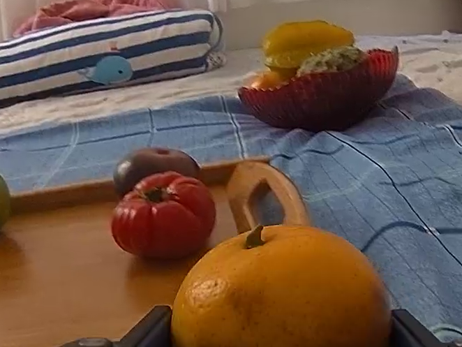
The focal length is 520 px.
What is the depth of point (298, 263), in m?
0.119
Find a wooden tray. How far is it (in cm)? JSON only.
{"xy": [49, 282], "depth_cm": 28.7}
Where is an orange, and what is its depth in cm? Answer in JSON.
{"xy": [281, 317], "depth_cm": 11.1}
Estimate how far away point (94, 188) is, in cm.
41.3
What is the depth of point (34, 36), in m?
1.203
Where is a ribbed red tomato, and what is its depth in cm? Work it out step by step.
Pixel: (165, 219)
Edges: (113, 215), (215, 215)
Size in the image = 215 − 113 = 102 px
Actual size ≈ 6.1 cm
Depth = focal length × actual size ÷ size in the image = 520 × 6.1 ÷ 102 = 31.1 cm
